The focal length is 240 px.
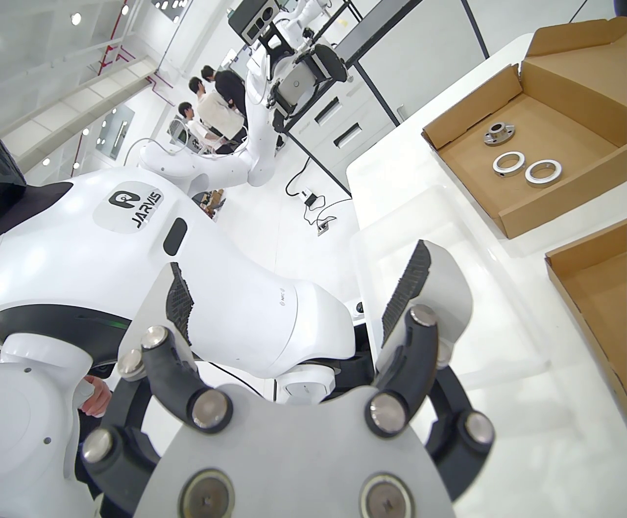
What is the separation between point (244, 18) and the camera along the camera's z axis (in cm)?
29.4

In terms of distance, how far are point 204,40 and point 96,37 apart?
6.425 feet

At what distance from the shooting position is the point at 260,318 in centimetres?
42.2

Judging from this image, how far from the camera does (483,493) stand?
24.9 cm

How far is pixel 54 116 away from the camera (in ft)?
12.249

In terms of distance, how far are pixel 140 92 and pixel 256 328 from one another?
22.518ft

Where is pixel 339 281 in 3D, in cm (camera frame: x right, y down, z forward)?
(21.9, 19.3, 149.0)

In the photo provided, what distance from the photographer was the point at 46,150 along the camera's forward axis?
3.650 metres

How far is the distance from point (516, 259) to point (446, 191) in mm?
150

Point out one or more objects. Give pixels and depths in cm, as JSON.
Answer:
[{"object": "hub", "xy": [498, 134], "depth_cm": 44.8}]

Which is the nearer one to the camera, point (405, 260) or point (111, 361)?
point (111, 361)

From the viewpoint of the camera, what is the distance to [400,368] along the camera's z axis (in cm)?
6.4

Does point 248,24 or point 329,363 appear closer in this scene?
point 248,24

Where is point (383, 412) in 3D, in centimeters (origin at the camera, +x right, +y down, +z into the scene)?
(1.9, 3.8, 5.4)

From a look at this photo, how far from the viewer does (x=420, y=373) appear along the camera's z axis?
0.062 meters

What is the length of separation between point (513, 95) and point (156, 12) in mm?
6667

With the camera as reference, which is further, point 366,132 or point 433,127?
point 366,132

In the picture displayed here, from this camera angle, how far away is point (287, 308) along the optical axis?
0.463m
